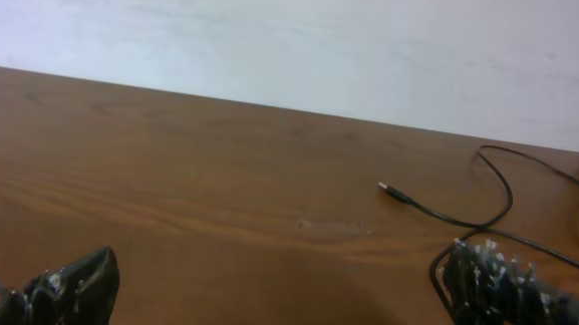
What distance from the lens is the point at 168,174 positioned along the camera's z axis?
39.4cm

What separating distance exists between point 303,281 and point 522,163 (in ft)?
1.577

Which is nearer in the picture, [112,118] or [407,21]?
[112,118]

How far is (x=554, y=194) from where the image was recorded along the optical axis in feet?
1.610

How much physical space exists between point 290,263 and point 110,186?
22.0 centimetres

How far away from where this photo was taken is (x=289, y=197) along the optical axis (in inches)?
15.42

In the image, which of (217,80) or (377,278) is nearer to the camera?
(377,278)

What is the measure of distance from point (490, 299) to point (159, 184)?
0.358m

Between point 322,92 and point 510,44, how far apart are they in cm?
31.6

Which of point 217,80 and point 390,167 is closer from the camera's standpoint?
point 390,167

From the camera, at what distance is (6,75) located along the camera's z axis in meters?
0.566

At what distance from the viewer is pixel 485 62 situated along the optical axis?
563mm

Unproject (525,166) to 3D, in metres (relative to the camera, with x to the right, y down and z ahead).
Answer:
(0.395, 0.006, 0.559)

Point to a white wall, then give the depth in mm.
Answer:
[279, 40], 553 mm

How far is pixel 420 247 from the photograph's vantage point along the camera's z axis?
0.352m

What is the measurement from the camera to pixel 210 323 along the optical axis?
247 mm

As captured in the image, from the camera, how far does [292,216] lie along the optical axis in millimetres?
364

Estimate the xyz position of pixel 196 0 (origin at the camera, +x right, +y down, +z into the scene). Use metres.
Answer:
(-0.154, -0.267, 0.525)
